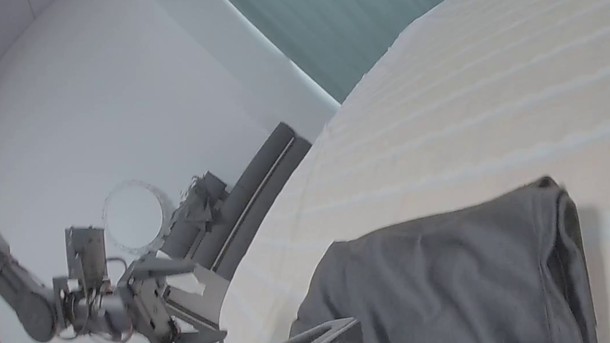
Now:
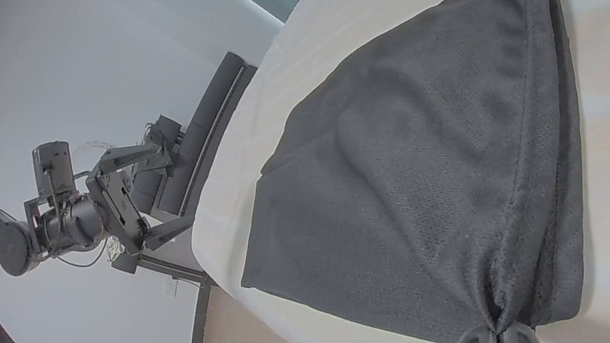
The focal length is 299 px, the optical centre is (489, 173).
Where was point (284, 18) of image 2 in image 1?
[339, 100]
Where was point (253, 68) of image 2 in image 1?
[304, 142]
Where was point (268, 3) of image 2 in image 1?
[324, 81]
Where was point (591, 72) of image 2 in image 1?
out of view
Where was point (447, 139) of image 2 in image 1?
out of view
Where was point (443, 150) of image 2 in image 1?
out of view
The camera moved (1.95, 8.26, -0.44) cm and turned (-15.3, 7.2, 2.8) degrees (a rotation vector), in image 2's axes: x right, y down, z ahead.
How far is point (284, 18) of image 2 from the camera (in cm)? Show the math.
Match in image 1: (339, 100)
Lens distortion: too large to triangulate
Depth ≈ 191.6 cm
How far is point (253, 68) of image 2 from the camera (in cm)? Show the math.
Match in image 1: (304, 142)
Lens distortion: too large to triangulate
Depth ≈ 177.8 cm
